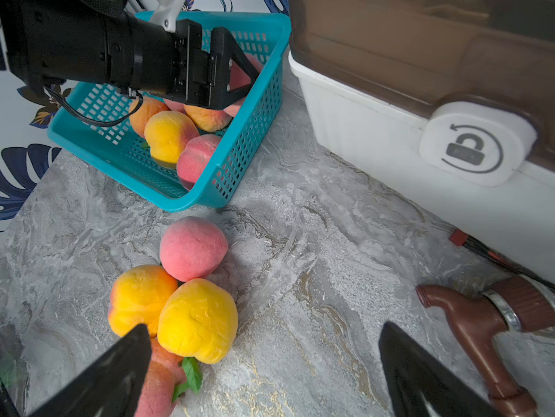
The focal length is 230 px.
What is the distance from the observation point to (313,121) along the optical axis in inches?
10.89

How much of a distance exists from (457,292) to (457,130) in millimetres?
153

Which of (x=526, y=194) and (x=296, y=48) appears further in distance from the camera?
(x=296, y=48)

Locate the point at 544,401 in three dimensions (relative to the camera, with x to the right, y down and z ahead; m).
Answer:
(0.212, 0.142, 0.199)

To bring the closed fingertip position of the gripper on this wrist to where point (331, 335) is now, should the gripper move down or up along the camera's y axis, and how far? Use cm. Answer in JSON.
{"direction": "down", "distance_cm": 7.6}

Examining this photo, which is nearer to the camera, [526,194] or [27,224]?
[526,194]

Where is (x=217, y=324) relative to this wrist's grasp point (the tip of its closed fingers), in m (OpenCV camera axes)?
(-0.056, 0.057, 0.132)

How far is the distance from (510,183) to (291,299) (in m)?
0.21

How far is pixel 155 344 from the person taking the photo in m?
0.25

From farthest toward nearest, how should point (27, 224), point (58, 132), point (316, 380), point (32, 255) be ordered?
1. point (27, 224)
2. point (32, 255)
3. point (58, 132)
4. point (316, 380)

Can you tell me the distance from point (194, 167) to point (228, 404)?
0.25 meters

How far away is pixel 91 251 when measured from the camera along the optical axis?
1.268 ft

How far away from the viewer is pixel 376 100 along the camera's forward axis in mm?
171

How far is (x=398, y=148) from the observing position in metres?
0.20

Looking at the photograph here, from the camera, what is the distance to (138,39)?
0.21m

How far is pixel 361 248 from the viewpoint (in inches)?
10.65

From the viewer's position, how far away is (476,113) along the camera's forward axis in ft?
0.41

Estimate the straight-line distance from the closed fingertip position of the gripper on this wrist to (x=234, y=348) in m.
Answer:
0.21

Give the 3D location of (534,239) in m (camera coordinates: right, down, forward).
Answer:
(0.187, 0.021, 0.179)

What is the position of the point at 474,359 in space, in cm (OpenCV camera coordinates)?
(16.4, 11.7, 20.5)

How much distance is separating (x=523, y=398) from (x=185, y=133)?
421 millimetres

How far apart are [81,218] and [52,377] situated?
0.24m

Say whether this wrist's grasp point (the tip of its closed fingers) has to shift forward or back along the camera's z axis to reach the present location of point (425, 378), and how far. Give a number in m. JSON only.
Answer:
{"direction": "back", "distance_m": 0.022}

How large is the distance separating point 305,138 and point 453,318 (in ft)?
0.82

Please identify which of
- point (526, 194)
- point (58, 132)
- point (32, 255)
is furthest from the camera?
point (32, 255)

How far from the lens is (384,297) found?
0.818 feet

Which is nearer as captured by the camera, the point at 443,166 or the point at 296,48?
the point at 443,166
